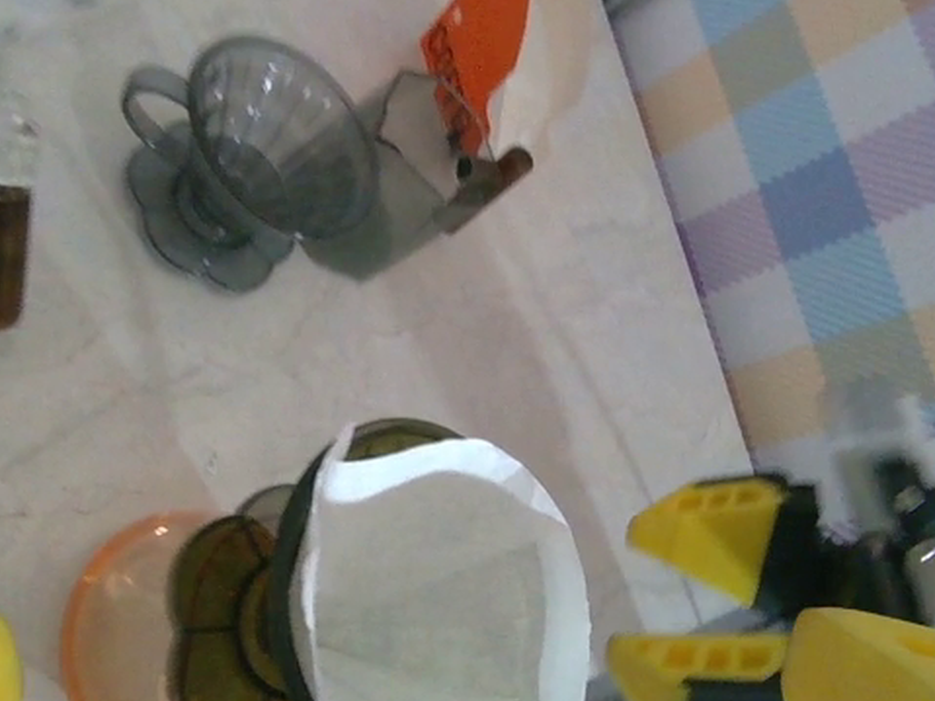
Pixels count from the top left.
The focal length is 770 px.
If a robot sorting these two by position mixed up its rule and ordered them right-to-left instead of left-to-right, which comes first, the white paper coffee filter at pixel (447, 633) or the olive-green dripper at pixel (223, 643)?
The white paper coffee filter

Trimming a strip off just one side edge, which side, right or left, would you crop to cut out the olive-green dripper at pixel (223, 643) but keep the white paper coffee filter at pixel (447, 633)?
Left

